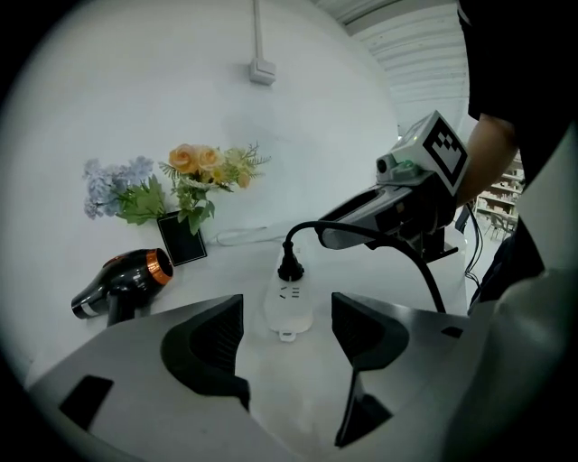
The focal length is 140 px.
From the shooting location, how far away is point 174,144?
0.912 ft

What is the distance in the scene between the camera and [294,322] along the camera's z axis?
12.8 centimetres

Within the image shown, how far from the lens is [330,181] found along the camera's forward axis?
26.66 inches

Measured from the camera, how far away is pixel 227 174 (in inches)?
8.77

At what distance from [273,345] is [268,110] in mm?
644

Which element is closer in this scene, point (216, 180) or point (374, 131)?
point (216, 180)

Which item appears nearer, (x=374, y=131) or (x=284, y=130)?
(x=284, y=130)

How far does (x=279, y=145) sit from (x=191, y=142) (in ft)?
0.995

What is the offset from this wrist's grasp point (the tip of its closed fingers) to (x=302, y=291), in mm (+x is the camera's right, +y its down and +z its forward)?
(6, 22, 48)

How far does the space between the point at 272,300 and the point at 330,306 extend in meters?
0.081

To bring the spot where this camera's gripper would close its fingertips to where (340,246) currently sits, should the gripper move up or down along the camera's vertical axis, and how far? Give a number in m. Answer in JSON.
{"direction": "up", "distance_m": 0.035}

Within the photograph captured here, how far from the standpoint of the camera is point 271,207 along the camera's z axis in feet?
1.679

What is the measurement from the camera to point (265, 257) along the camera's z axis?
0.309m

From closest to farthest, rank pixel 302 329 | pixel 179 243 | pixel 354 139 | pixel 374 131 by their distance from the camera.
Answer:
pixel 302 329 → pixel 179 243 → pixel 354 139 → pixel 374 131

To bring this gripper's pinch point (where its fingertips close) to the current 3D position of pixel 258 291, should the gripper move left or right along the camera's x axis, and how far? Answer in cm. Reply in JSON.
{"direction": "left", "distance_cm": 6.0}

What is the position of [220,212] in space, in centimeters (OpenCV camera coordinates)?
(-22.3, -5.6, 40.8)

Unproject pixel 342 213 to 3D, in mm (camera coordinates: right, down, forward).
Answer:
(69, -22, 173)

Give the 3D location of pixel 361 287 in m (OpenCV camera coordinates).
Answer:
(0.115, 0.093, 0.196)

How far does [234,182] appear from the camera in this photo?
0.275 metres

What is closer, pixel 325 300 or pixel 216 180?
pixel 325 300

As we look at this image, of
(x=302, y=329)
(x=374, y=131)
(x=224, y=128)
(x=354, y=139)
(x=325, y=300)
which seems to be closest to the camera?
(x=302, y=329)

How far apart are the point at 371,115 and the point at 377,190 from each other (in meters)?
1.257

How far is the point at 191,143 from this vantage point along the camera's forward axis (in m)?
0.306

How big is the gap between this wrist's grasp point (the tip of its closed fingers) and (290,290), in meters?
0.056

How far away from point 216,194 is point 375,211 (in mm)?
424

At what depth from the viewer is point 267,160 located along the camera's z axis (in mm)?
460

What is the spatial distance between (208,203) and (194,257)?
0.161 m
